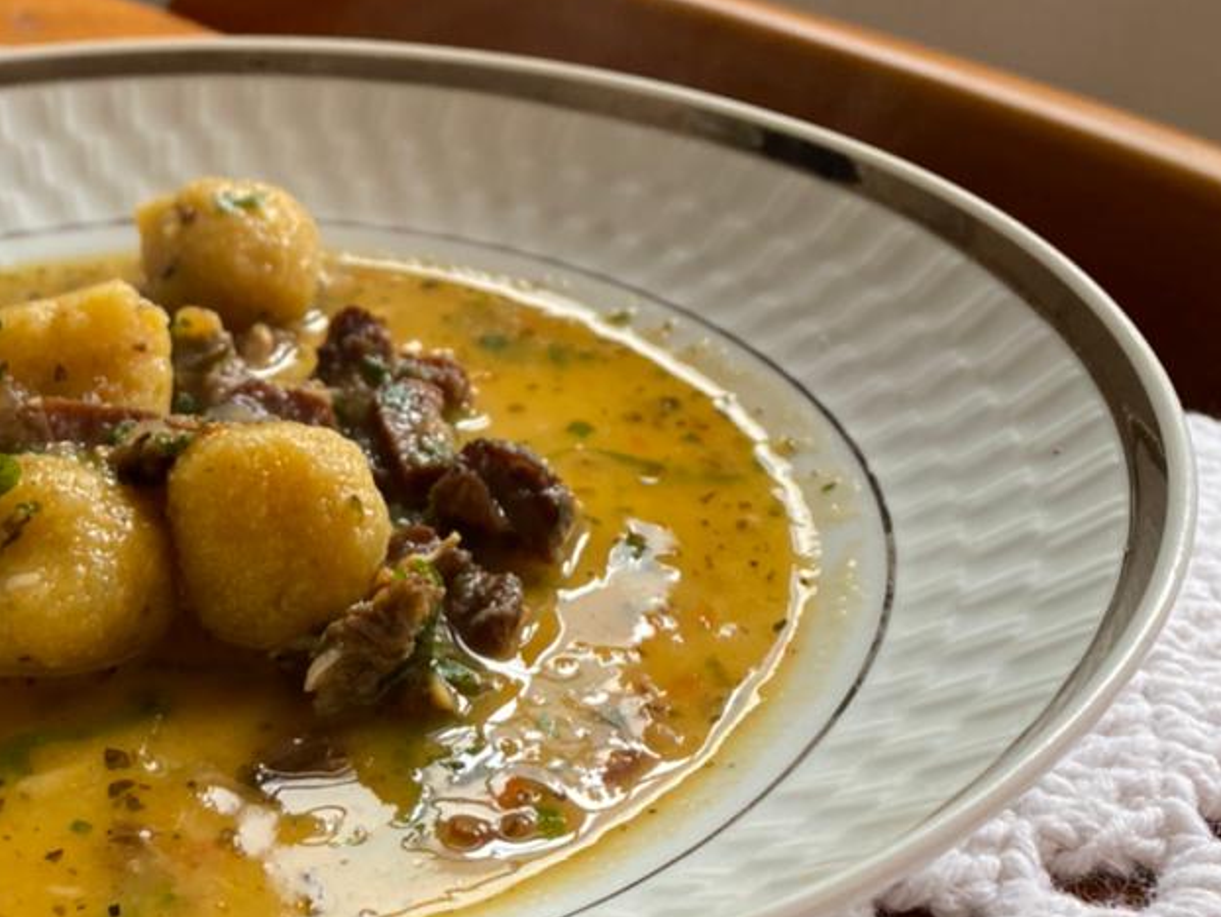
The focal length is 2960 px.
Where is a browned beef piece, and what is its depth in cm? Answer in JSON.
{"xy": [391, 401], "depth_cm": 41.7}
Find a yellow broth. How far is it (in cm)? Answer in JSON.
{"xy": [165, 733], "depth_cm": 35.3}
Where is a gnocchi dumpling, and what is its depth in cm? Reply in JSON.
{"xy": [42, 564], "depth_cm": 36.3}
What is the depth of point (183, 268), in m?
0.46
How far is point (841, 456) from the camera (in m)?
0.41
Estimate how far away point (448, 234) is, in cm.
49.0
